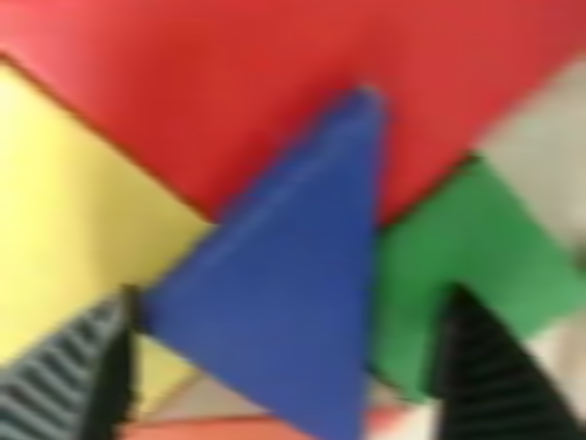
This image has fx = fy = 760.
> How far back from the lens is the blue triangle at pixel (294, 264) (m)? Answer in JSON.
{"answer_m": 0.112}
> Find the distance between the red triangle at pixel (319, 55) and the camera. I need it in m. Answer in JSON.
{"answer_m": 0.105}
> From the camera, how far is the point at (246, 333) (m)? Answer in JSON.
{"answer_m": 0.117}
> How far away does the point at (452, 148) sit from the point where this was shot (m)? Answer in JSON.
{"answer_m": 0.114}
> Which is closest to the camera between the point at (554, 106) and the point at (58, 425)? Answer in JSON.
{"answer": "point at (58, 425)"}
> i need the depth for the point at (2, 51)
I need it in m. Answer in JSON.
{"answer_m": 0.100}
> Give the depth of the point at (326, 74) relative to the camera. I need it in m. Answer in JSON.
{"answer_m": 0.106}
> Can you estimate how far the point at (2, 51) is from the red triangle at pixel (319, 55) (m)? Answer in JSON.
{"answer_m": 0.043}
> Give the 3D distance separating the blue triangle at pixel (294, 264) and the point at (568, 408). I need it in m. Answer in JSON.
{"answer_m": 0.040}
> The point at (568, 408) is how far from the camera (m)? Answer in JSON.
{"answer_m": 0.099}
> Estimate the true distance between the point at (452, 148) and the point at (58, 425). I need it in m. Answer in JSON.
{"answer_m": 0.067}
